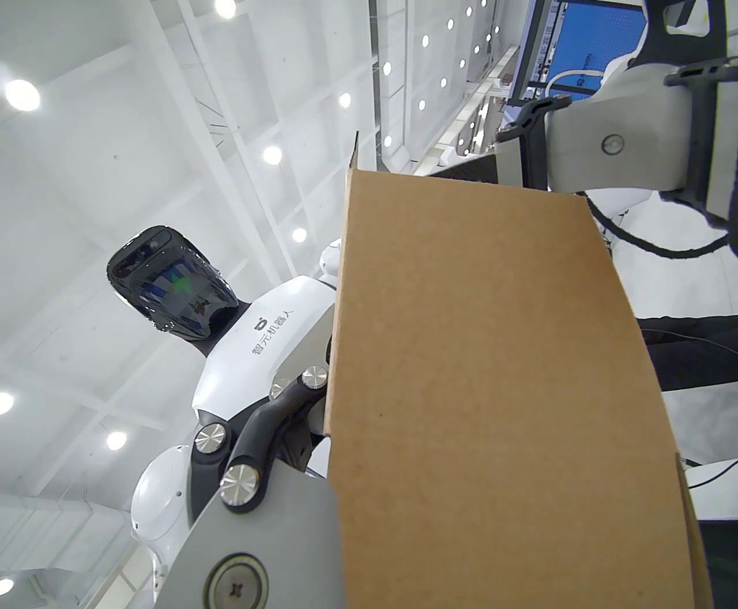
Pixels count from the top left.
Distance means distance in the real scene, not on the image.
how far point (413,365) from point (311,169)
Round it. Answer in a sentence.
The distance from point (413,365) to point (311,169) is 489 centimeters.
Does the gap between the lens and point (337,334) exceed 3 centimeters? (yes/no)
Yes
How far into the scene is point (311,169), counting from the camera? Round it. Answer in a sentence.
From the viewpoint of this photo, point (311,169) is 446 centimeters away.
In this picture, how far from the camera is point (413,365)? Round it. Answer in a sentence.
Point (413,365) has a depth from the camera of 6 centimeters.
